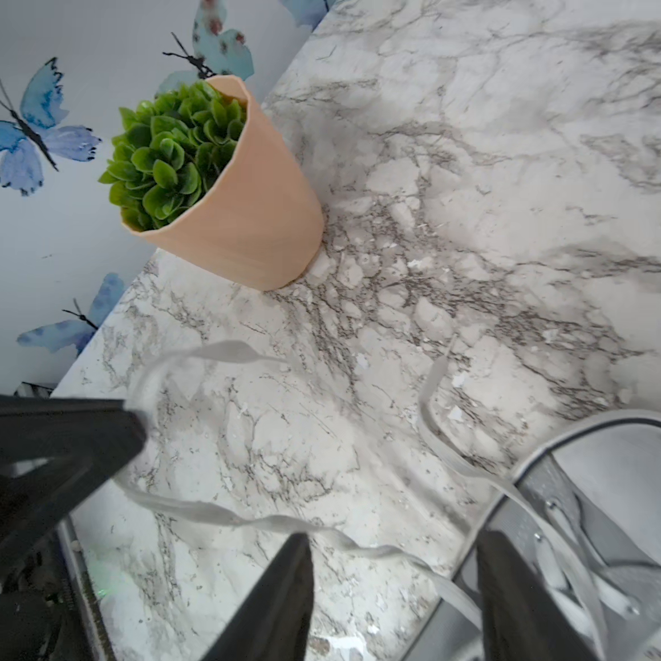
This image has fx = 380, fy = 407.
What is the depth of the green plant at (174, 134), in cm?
28.9
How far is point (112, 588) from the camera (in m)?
0.344
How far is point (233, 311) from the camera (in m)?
0.395
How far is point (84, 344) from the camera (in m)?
0.556
